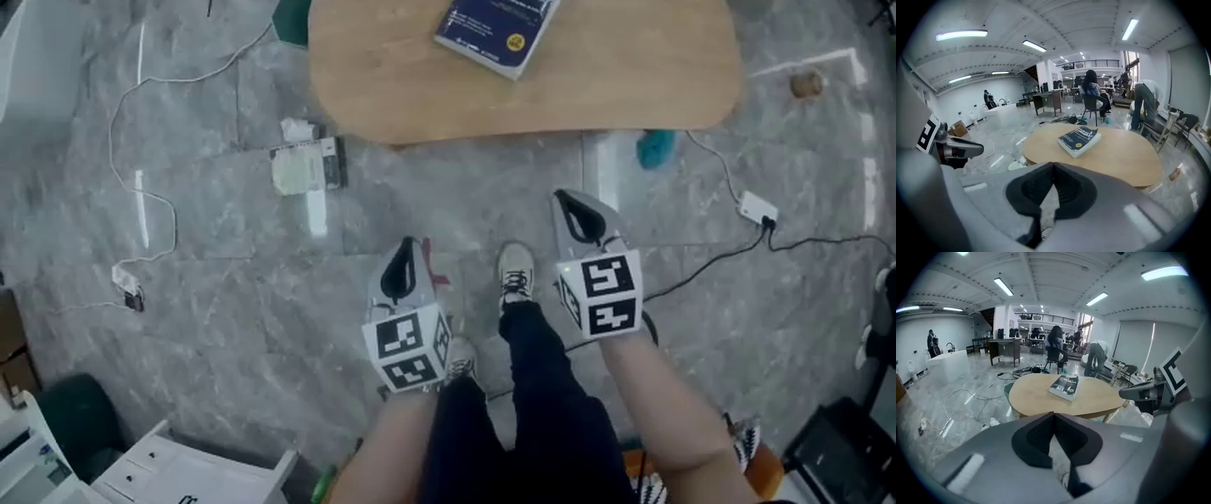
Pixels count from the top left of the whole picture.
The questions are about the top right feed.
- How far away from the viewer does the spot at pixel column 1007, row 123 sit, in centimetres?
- 221.5cm.
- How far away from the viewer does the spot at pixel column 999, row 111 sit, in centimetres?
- 192.5cm.
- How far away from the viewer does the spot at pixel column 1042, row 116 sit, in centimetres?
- 249.4cm.
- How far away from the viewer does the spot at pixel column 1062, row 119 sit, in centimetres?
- 176.2cm.
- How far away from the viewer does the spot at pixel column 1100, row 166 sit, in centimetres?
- 30.8cm.
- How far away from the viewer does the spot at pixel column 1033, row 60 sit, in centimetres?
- 359.1cm.
